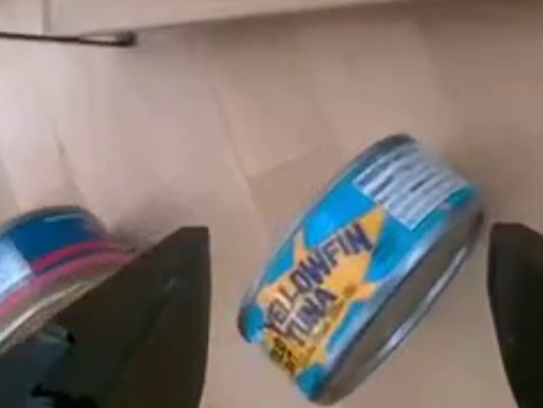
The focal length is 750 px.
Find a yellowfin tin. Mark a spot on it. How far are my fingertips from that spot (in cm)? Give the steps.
Where the fingertips would meet: pixel (350, 258), depth ≈ 10.9 cm
Yellowfin tin: pixel (356, 264), depth ≈ 20.1 cm
Ahead = object depth − fingertip depth = 20.1 − 10.9 = 9.2 cm
Right of the fingertips ≈ 1.1 cm
Down from the fingertips ≈ 1.7 cm
Total distance = √(ahead² + right² + down²) = √(9.2² + 1.1² + 1.7²) = 9.4 cm
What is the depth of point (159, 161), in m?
0.340
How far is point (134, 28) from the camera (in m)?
0.288
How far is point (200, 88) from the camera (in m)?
0.326
